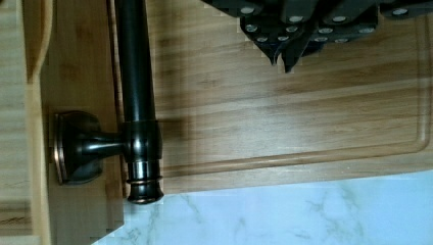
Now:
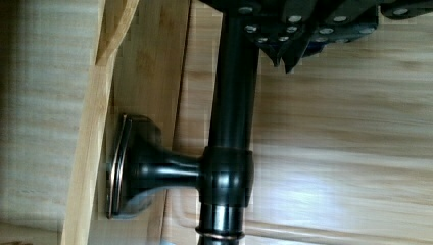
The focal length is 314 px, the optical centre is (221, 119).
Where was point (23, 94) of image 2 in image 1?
out of view
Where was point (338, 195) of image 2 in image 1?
hidden
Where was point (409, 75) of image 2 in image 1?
[168, 49]
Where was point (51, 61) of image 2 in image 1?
out of view
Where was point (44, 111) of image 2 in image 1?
out of view
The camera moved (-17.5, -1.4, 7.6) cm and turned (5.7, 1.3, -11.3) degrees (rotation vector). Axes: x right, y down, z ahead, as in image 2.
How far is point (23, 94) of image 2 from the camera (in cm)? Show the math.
Same point in image 1: out of view, so can't triangulate
Depth ≈ 25.1 cm
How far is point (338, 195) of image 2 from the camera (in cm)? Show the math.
Same point in image 1: hidden, so can't triangulate
Depth ≈ 21.6 cm
